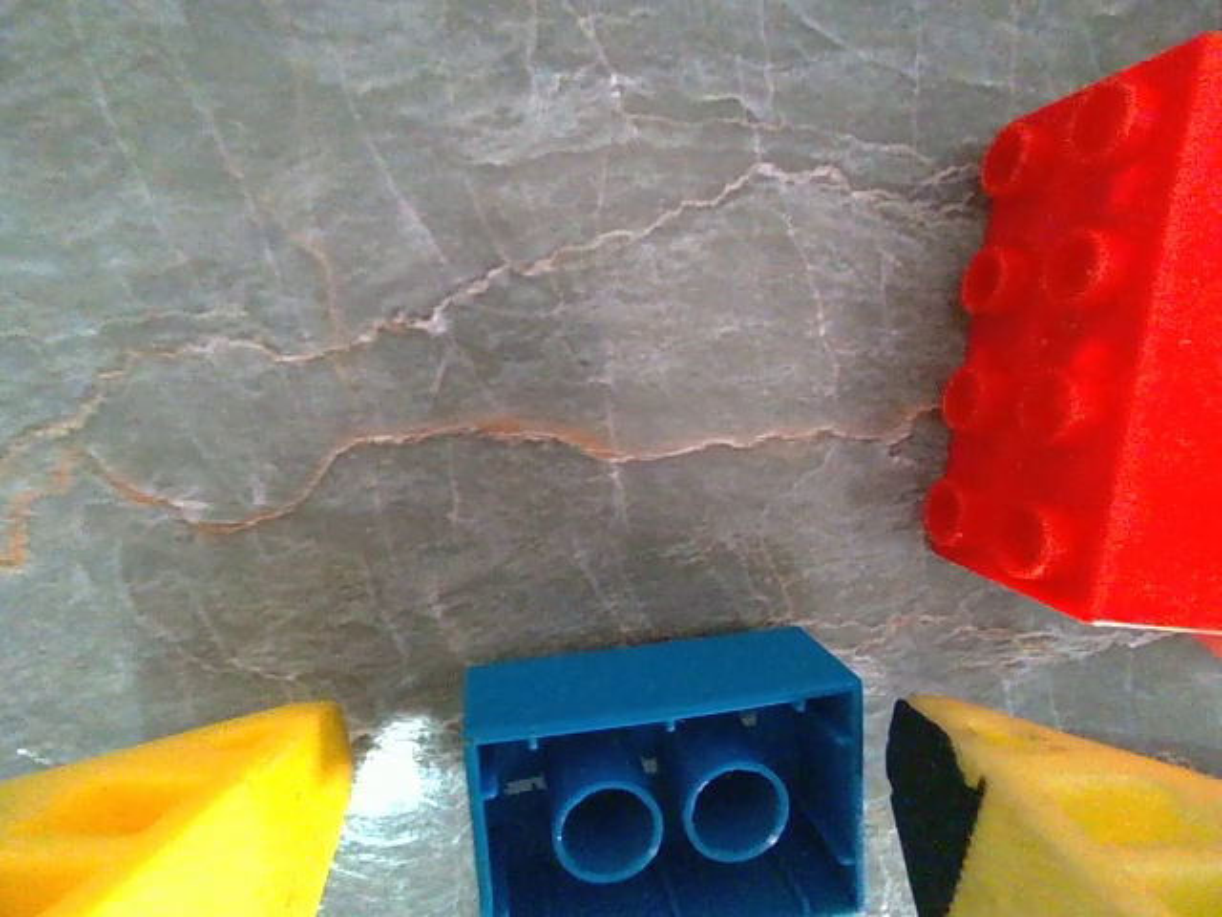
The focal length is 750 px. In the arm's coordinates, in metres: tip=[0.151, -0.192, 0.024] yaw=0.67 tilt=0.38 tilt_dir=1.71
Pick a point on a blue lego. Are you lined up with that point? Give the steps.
Blue lego: at (676, 778)
Going straight down, the gripper lands at: (611, 738)
Error right in the picture ≈ 0.008 m
Error up in the picture ≈ -0.006 m
Picture right, in the arm's axes = (cos(yaw), sin(yaw)) = (cos(0.67), sin(0.67)) = (0.784, 0.621)
Picture up, in the arm's axes = (-sin(yaw), cos(yaw)) = (-0.621, 0.784)
Move = error right × picture right + error up × picture up = 0.008 × (0.784, 0.621) + (-0.006) × (-0.621, 0.784) = (0.010, 0.000) m
New position = tip + move = (0.151, -0.192) + (0.010, 0.000) = (0.161, -0.192) m
Distance to move = √(0.010² + 0.000²) = 0.010 m
Lined up (within 0.02 m)? 0.010 < 0.02, so yes
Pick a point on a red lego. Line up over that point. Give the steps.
Red lego: at (1079, 491)
Going straight down, the gripper lands at: (611, 738)
Error right in the picture ≈ 0.053 m
Error up in the picture ≈ 0.031 m
Picture right, in the arm's axes = (cos(yaw), sin(yaw)) = (cos(0.67), sin(0.67)) = (0.784, 0.621)
Picture up, in the arm's axes = (-sin(yaw), cos(yaw)) = (-0.621, 0.784)
Move = error right × picture right + error up × picture up = 0.053 × (0.784, 0.621) + 0.031 × (-0.621, 0.784) = (0.022, 0.057) m
New position = tip + move = (0.151, -0.192) + (0.022, 0.057) = (0.173, -0.135) m
Distance to move = √(0.022² + 0.057²) = 0.061 m
Lined up before the move (within 0.02 m)? 0.061 ≥ 0.02, so no
